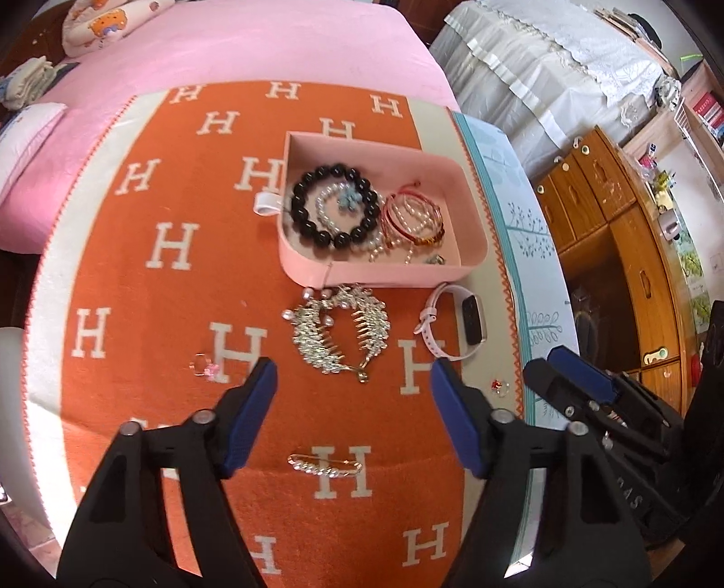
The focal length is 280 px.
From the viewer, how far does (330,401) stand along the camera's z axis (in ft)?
0.641

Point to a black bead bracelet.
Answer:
(335,206)

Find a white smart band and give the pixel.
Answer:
(453, 324)

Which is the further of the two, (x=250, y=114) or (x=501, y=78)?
(x=501, y=78)

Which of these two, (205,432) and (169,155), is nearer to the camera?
(205,432)

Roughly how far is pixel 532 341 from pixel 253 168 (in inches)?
13.89

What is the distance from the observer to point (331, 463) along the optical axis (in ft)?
0.582

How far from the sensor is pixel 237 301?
0.677ft

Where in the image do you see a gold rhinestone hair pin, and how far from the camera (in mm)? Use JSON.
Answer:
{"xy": [326, 466], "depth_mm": 175}

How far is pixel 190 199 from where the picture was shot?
228 millimetres

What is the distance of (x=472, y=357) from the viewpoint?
235mm

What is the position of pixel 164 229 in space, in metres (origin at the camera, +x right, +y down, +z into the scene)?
(-0.177, -0.051, 0.211)

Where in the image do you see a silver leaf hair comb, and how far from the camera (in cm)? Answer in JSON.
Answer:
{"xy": [340, 335], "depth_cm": 21.6}

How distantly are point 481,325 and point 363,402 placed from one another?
11.8cm

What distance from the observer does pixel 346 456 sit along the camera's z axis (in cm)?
18.2

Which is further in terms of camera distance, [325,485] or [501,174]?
[501,174]

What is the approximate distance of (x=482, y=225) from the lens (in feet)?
0.766

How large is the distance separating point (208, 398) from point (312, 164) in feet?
0.749

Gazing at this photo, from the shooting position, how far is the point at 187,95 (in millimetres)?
283

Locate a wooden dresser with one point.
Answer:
[625,253]

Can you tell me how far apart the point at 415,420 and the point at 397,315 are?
91mm

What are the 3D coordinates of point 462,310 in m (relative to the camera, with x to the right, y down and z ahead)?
(0.101, 0.025, 0.249)

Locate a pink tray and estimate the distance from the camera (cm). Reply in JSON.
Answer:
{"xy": [475, 258], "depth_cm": 23.8}
